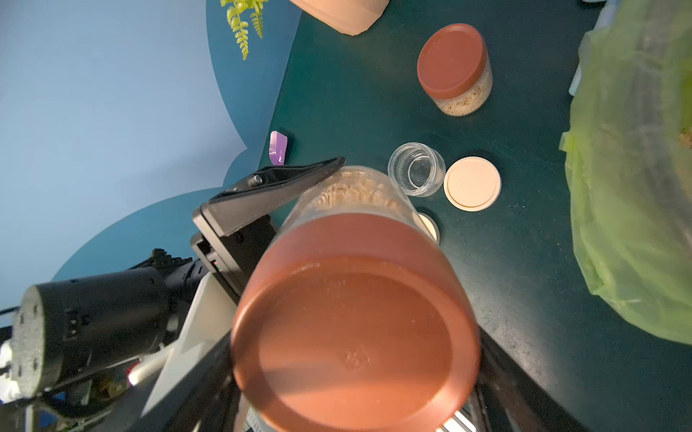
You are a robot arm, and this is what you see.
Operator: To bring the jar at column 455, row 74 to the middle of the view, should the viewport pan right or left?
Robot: right
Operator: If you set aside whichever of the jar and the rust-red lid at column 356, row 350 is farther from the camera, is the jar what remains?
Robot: no
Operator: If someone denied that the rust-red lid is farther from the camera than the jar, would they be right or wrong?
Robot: right
